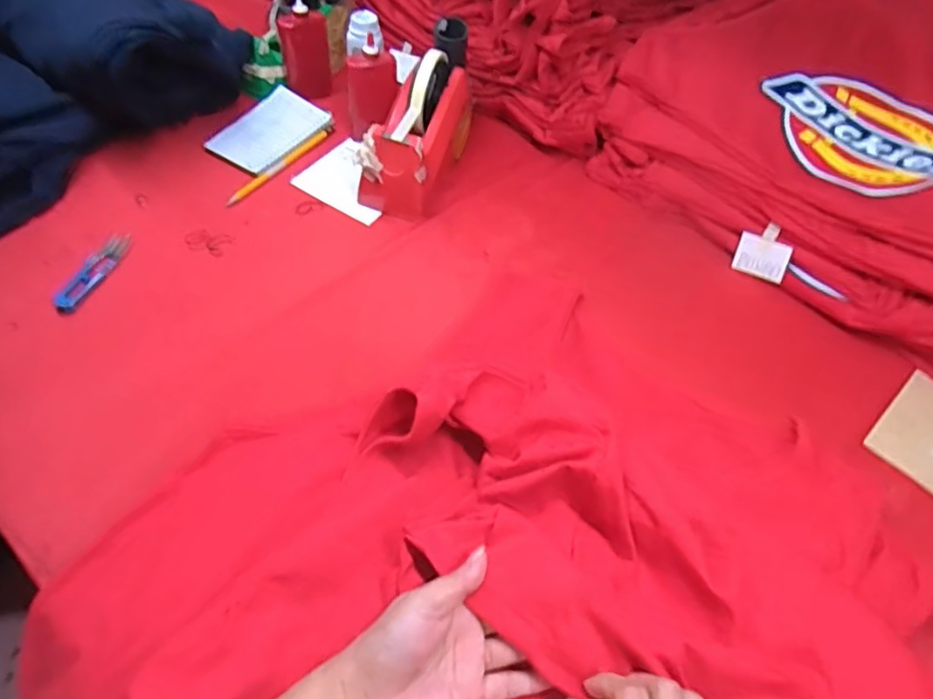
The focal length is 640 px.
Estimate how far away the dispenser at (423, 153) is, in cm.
71.4
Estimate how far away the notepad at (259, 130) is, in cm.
75.9
